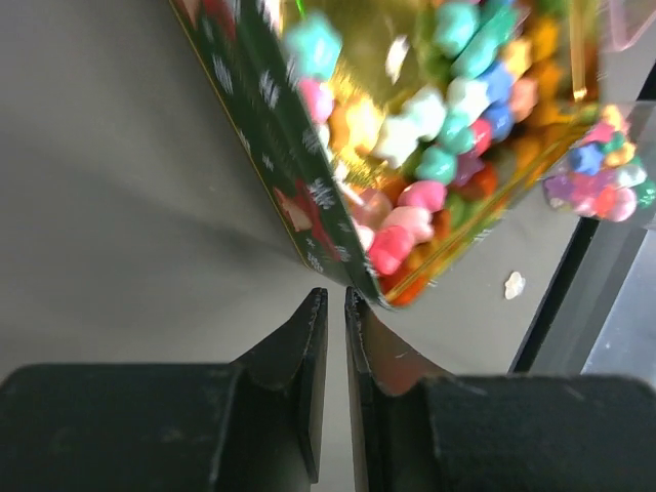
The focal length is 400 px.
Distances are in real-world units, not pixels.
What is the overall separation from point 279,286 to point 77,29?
0.385 ft

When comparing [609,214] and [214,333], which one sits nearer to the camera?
[214,333]

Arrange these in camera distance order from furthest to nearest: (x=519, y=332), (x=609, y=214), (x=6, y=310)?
1. (x=519, y=332)
2. (x=609, y=214)
3. (x=6, y=310)

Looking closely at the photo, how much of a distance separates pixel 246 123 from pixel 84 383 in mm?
120

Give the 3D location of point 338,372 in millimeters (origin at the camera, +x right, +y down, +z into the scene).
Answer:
(3, 69, 220)

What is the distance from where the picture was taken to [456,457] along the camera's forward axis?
2.9 centimetres

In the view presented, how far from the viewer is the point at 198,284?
160 mm

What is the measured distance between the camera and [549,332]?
0.375 m

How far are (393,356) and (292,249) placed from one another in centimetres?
10.5

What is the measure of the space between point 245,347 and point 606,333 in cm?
44.9

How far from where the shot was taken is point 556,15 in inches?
7.84

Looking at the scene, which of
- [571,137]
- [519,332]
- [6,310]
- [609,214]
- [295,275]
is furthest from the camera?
[519,332]

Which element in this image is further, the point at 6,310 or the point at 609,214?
the point at 609,214

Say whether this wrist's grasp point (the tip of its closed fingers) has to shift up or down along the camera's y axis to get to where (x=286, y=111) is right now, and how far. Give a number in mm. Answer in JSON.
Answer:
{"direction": "up", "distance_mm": 57}

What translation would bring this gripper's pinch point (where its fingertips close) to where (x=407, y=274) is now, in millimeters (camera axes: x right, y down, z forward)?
(30, -8, 18)

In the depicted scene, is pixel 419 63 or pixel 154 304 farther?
pixel 419 63

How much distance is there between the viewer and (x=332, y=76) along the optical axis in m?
0.161

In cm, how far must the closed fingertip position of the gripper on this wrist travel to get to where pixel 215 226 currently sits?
5.5

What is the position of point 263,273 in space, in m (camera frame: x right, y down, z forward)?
(-0.030, 0.012, 0.176)

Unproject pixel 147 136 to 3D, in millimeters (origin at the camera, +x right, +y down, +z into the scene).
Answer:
(-63, -37, 136)

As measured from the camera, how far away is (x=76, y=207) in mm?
129

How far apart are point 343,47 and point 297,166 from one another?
69 mm

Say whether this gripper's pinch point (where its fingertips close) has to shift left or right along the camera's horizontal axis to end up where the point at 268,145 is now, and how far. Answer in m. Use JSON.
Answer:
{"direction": "left", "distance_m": 0.023}

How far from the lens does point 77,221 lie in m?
0.130

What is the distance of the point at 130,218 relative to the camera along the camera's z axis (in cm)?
13.9

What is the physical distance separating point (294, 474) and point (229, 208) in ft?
0.362

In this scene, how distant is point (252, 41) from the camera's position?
0.340 ft
